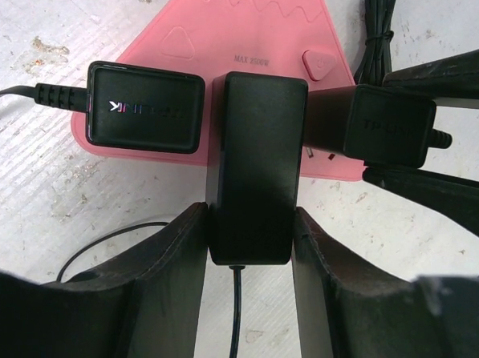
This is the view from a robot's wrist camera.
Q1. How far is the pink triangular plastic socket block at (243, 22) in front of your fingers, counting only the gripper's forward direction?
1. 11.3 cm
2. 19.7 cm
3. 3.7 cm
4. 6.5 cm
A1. 4.

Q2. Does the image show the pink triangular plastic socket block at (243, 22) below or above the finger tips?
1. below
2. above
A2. 2.

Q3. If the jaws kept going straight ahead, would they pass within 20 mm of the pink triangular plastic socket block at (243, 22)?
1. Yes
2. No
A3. 2.

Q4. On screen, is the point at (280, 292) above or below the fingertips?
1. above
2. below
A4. 2.

